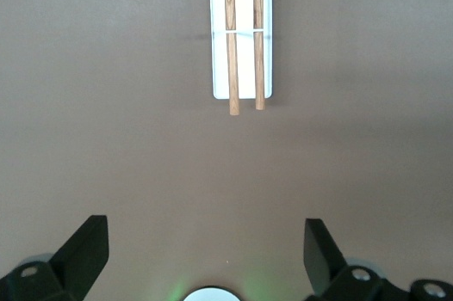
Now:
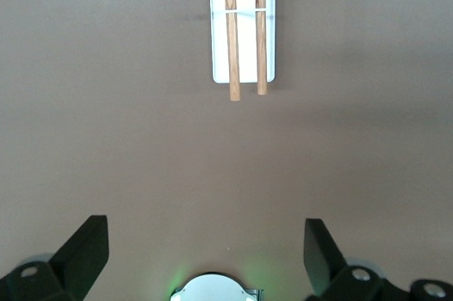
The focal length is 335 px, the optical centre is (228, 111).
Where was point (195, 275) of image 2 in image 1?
[194, 289]
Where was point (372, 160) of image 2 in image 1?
[366, 174]
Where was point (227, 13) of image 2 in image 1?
[227, 33]
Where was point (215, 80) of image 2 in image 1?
[215, 96]
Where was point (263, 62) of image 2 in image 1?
[261, 79]
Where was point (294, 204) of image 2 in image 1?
[291, 217]
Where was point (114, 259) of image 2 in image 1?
[114, 272]
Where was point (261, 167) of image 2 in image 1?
[259, 180]
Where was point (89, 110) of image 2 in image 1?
[94, 124]
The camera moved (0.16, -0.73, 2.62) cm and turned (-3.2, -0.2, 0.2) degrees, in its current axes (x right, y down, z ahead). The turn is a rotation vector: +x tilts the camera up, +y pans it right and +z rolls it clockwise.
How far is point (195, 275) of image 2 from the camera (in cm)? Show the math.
Match in image 1: (194, 289)
Lens distortion: small
Without the rotation = (194, 289) rotated by (3.2, 0.2, -0.2) degrees = (197, 266)
Disparity in y = 266 − 275 = -9 px, too small to triangulate
Depth by eye ≈ 70.9 cm
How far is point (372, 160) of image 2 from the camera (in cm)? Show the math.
Match in image 1: (366, 174)
Lens distortion: small
Without the rotation = (366, 174) rotated by (3.2, 0.2, -0.2) degrees = (366, 154)
Disparity in x = 366 − 372 = -6 px, too small to triangulate
Depth by eye ≈ 62.0 cm
